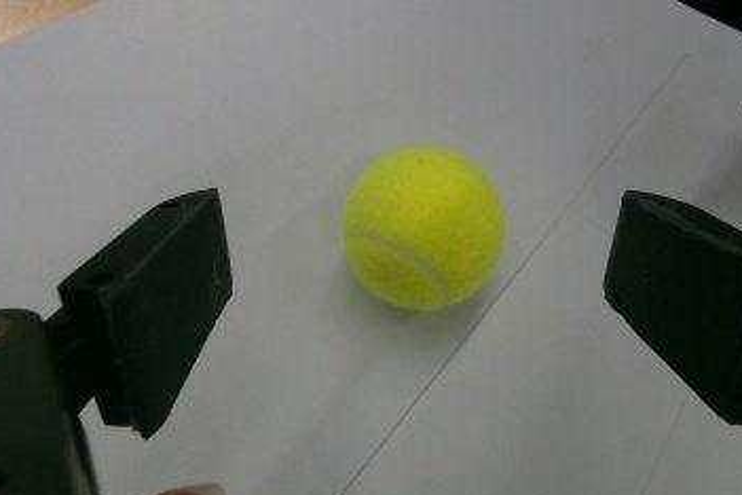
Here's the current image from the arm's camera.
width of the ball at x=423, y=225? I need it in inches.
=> 2.5 inches.
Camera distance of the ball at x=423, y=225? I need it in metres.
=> 0.163 metres.
